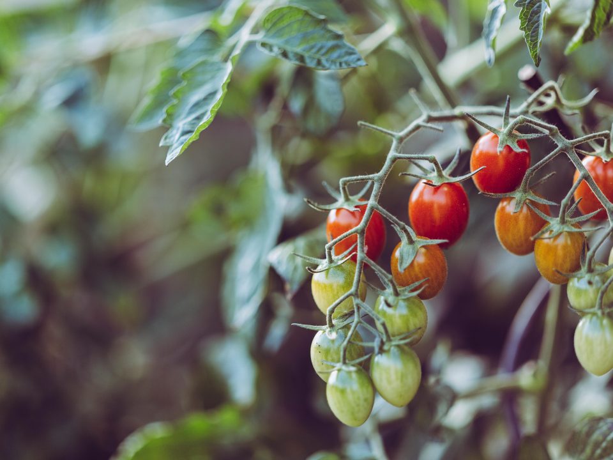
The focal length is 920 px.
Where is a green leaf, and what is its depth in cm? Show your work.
Location: (306, 41)
Edges: (263, 23), (365, 64)
Span in the image = sqrt((365 - 263)**2 + (64 - 23)**2) = 110 px
True span ~ 5.2 cm
Distance from the camera = focal length * true span / span in the image = 920 * 5.2 / 110 = 43.5 cm
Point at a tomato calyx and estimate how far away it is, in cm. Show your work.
Location: (440, 172)
Edges: (400, 174), (484, 167)
Span in the image = sqrt((484 - 400)**2 + (174 - 167)**2) = 84 px
True span ~ 3.7 cm
Distance from the camera = focal length * true span / span in the image = 920 * 3.7 / 84 = 40.5 cm
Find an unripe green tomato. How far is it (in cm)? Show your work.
Location: (350, 395)
Edges: (345, 365), (355, 425)
Span in the image = sqrt((355 - 345)**2 + (425 - 365)**2) = 61 px
True span ~ 2.5 cm
Distance from the camera = focal length * true span / span in the image = 920 * 2.5 / 61 = 37.7 cm
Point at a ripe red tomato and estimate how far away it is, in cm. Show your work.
Location: (438, 211)
Edges: (414, 188), (461, 233)
Span in the image = sqrt((461 - 414)**2 + (233 - 188)**2) = 65 px
True span ~ 2.8 cm
Distance from the camera = focal length * true span / span in the image = 920 * 2.8 / 65 = 39.6 cm
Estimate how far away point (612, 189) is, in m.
0.387
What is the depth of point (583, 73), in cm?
52.8
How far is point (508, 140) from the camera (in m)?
0.377
